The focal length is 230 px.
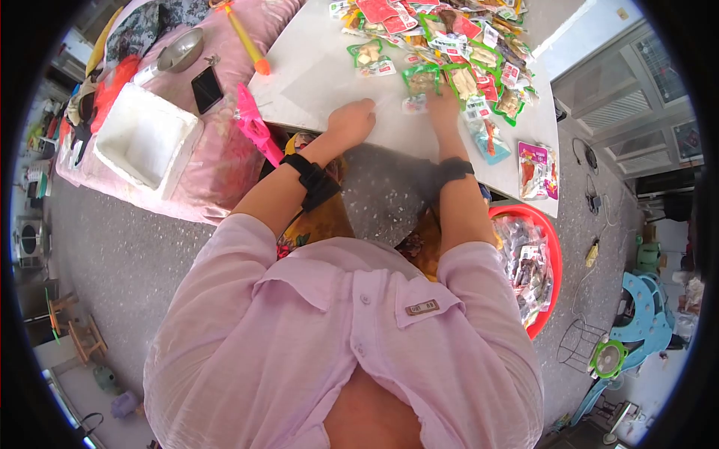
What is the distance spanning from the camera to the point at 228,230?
0.24 metres

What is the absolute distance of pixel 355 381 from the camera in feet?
0.54

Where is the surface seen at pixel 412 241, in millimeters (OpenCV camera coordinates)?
(114, 36, 491)

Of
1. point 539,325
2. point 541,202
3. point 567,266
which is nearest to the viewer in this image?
point 541,202

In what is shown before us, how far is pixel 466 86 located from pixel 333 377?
1.748 ft

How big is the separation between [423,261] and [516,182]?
0.919ft

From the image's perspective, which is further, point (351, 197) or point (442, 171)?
point (351, 197)

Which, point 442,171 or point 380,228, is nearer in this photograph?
point 442,171

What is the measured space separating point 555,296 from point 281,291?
1.15 m

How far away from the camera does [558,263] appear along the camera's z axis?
2.412 feet

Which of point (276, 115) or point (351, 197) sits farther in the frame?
point (351, 197)

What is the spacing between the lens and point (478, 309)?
0.21 metres

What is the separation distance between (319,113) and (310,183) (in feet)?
0.56

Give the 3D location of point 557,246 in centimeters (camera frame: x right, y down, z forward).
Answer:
(87.1, 9.5, 73.1)

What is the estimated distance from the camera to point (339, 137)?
33.6 cm

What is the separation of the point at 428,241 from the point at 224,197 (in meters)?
0.48

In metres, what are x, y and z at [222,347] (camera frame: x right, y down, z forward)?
(-0.106, 0.094, 0.134)

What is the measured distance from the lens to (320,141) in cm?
33.1

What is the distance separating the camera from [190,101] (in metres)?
0.41

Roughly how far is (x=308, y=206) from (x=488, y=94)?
472 millimetres

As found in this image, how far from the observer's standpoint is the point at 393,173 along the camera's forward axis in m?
0.89

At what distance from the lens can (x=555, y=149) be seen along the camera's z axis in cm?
43.4

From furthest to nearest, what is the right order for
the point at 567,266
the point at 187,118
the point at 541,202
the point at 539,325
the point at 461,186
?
1. the point at 567,266
2. the point at 539,325
3. the point at 541,202
4. the point at 187,118
5. the point at 461,186
